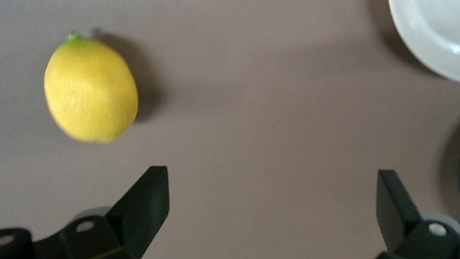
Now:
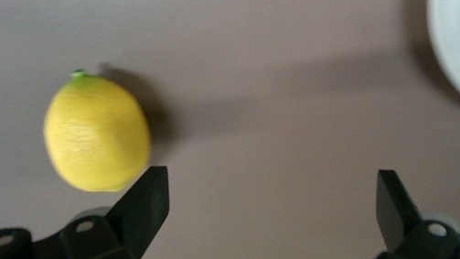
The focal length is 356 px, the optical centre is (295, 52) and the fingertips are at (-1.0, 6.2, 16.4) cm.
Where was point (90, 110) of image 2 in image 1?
[84, 67]
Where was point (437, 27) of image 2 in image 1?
[397, 9]
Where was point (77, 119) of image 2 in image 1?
[73, 74]
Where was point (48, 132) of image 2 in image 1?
[47, 86]
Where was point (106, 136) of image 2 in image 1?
[100, 90]
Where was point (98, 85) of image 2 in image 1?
[91, 47]
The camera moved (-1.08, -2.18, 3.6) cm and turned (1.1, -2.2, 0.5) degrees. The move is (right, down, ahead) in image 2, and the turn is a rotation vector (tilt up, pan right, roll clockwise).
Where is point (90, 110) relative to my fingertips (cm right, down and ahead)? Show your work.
Match in image 1: (84, 67)
Lens distortion: small
With the camera's turn undone = (84, 67) rotated by (-1.1, 2.2, -0.5) degrees = (102, 75)
Shift in y = 75 - 110 = -35 px
Pixels from centre = 75 - 52 = 23 px
Depth = (focal length * move down - pixels from centre * move ahead) / shift = (356 * (-2.18) - 23 * 3.6) / (-35) = (-776.08 - 82.8) / (-35) = -858.88 / (-35) = 24.5 cm
Right of the camera ~ -14.3 cm
Down from the camera ~ 4.0 cm
Offset = (right, down, depth) - fingertips = (-14.3, 4.0, 24.5) - (-1.0, 6.2, 16.4) = (-13.3, -2.2, 8.1) cm
Is that point where the fingertips would close? no
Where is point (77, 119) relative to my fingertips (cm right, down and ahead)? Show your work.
Match in image 1: (73, 74)
Lens distortion: small
With the camera's turn undone = (73, 74) rotated by (-1.1, 2.2, -0.5) degrees = (91, 82)
Shift in y = 82 - 119 = -37 px
Pixels from centre = 82 - 52 = 30 px
Depth = (focal length * move down - pixels from centre * move ahead) / shift = (356 * (-2.18) - 30 * 3.6) / (-37) = (-776.08 - 108) / (-37) = -884.08 / (-37) = 23.9 cm
Right of the camera ~ -14.8 cm
Down from the camera ~ 4.6 cm
Offset = (right, down, depth) - fingertips = (-14.8, 4.6, 23.9) - (-1.0, 6.2, 16.4) = (-13.8, -1.6, 7.5) cm
Is that point where the fingertips would close? no
